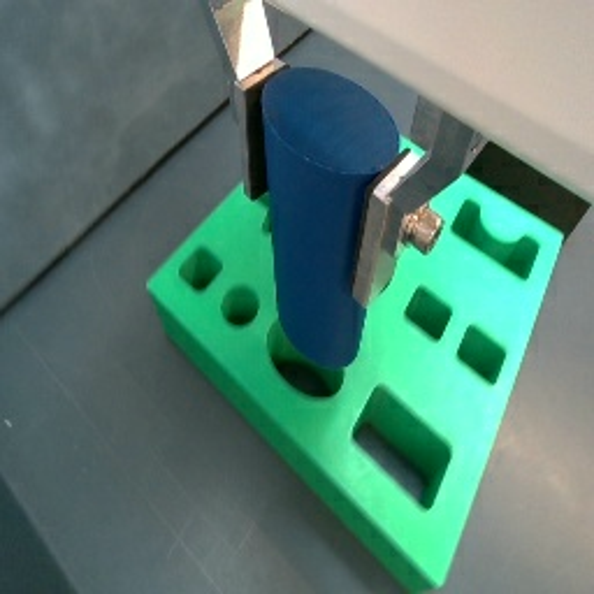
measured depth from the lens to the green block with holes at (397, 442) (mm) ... 255
